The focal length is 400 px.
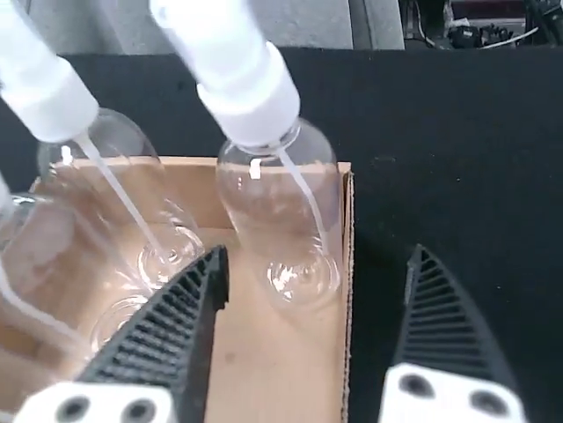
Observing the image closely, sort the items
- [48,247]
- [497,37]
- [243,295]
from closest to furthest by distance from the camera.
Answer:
[48,247] < [243,295] < [497,37]

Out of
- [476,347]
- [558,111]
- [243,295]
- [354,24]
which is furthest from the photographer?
[354,24]

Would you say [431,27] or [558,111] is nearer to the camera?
[558,111]

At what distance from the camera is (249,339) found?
190mm

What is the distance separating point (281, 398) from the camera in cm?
17.3

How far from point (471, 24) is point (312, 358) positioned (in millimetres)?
1320

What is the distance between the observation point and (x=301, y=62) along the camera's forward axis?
1.032 ft

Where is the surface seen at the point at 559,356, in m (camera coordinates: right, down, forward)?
(0.116, 0.061, 0.163)

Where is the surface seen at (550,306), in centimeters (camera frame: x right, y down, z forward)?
(12.0, 4.4, 17.5)

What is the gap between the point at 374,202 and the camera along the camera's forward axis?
22.4cm

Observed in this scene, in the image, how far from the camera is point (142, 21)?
41.8 centimetres

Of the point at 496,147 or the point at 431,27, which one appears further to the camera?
the point at 431,27

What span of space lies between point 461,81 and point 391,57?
0.180ft

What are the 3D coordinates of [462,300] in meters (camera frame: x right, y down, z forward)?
(0.047, 0.024, 0.102)

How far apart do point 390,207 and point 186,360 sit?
159 millimetres

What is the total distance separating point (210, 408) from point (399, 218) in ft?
0.43

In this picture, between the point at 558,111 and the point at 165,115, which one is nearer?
the point at 558,111

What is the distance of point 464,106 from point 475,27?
113.9 centimetres

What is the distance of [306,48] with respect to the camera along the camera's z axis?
1.059ft

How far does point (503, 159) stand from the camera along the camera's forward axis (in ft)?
0.74

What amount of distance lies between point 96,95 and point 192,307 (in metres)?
0.30

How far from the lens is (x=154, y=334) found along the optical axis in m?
0.10

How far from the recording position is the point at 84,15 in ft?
1.40
